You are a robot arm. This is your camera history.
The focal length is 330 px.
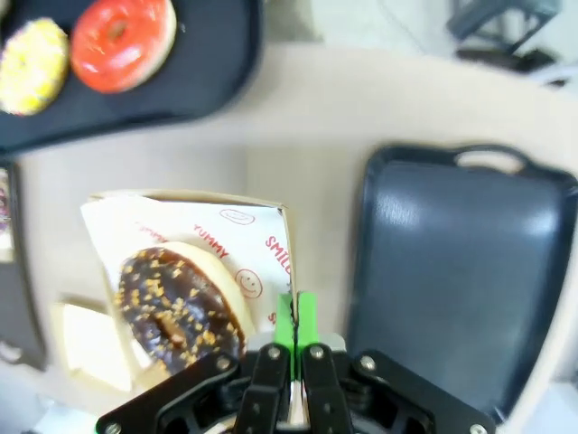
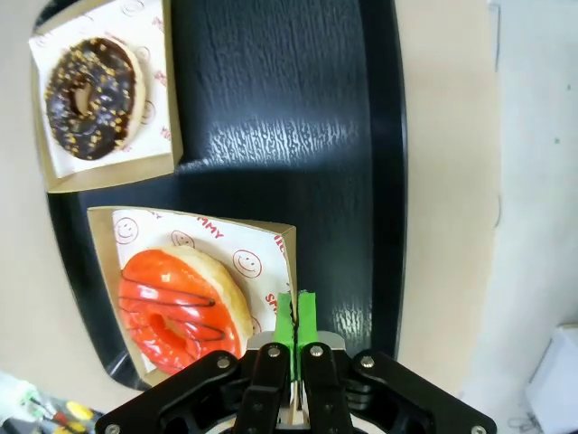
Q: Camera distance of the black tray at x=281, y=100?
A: 20.9 centimeters
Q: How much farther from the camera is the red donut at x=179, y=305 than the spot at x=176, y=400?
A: 8.0 centimeters
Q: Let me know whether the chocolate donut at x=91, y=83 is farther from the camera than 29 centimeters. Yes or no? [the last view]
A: no
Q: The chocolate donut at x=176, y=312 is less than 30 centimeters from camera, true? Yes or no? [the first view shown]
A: yes
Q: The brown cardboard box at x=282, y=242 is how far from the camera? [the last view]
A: 14.9 centimeters
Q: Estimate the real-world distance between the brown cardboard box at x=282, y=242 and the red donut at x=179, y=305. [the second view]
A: 6.3 centimeters
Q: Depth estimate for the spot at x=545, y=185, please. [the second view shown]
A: 100.2 centimeters
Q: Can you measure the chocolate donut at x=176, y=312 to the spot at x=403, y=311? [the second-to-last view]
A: 28.6 centimeters
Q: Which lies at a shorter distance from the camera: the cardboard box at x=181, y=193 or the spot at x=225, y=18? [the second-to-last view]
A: the cardboard box at x=181, y=193
